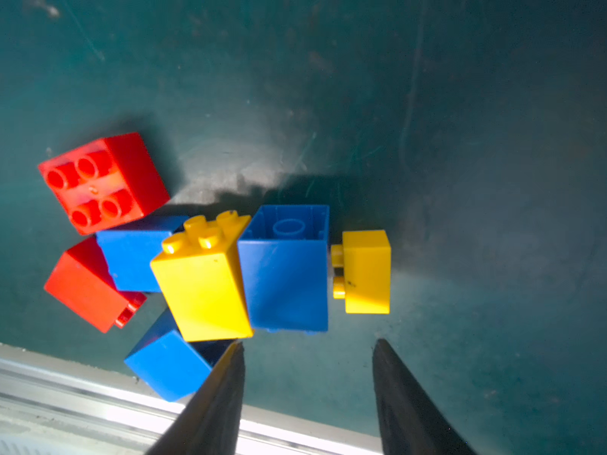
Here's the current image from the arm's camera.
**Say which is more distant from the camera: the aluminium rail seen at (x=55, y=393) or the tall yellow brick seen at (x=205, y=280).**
the aluminium rail

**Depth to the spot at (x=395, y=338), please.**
5.6 inches

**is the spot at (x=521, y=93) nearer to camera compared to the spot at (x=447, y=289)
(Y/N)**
Y

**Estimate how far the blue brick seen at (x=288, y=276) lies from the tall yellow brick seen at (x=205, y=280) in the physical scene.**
1.3 inches

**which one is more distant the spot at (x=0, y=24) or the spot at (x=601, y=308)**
the spot at (x=601, y=308)

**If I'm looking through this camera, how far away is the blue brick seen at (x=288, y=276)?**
3.8 inches

